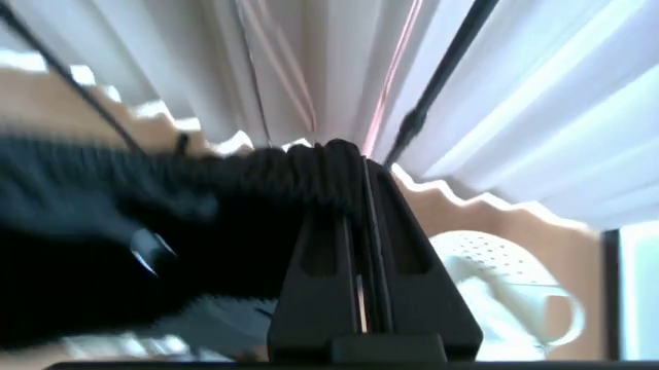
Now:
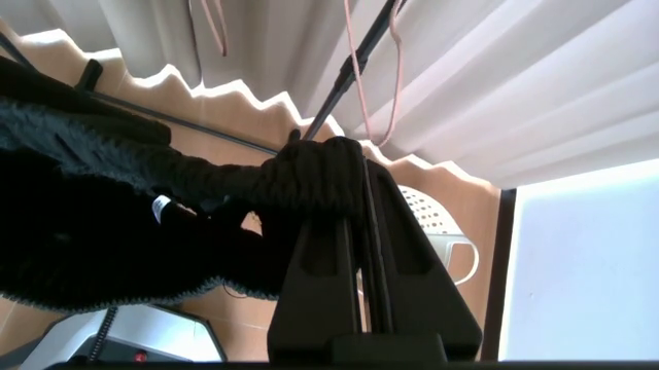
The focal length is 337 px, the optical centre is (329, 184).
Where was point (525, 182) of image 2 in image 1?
[626, 222]
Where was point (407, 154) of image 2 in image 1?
[480, 193]
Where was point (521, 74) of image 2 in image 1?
[604, 106]
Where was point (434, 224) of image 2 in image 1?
[519, 272]
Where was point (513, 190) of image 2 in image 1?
[615, 231]
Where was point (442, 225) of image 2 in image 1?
[530, 274]
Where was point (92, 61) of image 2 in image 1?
[181, 132]
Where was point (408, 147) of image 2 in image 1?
[481, 186]
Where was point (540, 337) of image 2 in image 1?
out of view
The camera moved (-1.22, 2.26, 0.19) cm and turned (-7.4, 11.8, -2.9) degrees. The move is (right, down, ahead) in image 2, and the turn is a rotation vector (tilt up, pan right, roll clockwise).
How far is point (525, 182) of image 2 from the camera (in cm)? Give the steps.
In image 1: (626, 222)
Lens distortion: small
With the camera's turn undone = (626, 222) rotated by (7.4, -11.8, 2.9) degrees = (518, 187)
Parallax in x = 518 - 525 = -7 px, too small to triangulate
Estimated depth ≈ 143.2 cm
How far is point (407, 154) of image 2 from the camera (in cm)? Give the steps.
In image 1: (480, 193)
Lens distortion: small
With the camera's turn undone = (480, 193) rotated by (7.4, -11.8, 2.9) degrees = (403, 156)
Parallax in x = 403 - 407 = -4 px, too small to triangulate
Estimated depth ≈ 144.2 cm
